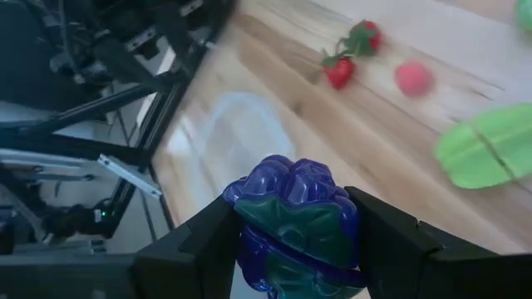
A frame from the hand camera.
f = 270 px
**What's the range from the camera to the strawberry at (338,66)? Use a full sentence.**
The distance between the lens and the strawberry at (338,66) is 29.2 cm.

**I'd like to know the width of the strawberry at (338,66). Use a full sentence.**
The true width of the strawberry at (338,66) is 3.6 cm.

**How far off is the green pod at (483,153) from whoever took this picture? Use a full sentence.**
The depth at the green pod at (483,153) is 18.6 cm.

